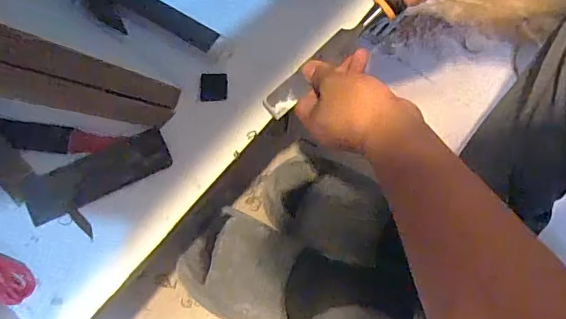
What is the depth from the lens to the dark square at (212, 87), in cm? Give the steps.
Opposite edges: (199, 87), (228, 87)
Real span across the view ≈ 2.9 cm
Span in the image = 228 − 199 = 29 px
Focal length ≈ 490 px
Distance = focal length × real span ÷ span in the image = 490 × 2.9 ÷ 29 = 49.0 cm
